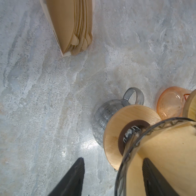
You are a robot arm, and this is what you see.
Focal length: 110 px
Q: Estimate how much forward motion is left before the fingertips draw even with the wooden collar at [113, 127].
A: 60 mm
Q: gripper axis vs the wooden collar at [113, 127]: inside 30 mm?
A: yes
